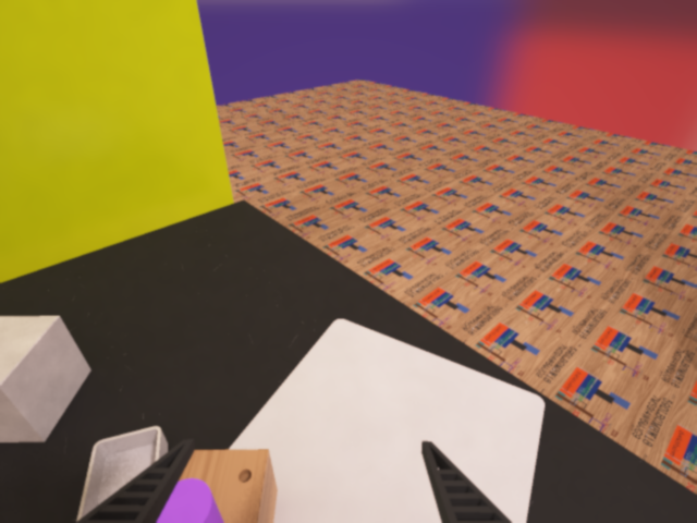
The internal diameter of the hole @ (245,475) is 0.008 m.
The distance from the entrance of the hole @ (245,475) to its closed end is 0.005 m.
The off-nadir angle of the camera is 54°.
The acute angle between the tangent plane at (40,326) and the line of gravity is 89°.
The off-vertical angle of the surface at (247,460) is 90°.
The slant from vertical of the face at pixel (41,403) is 0°.
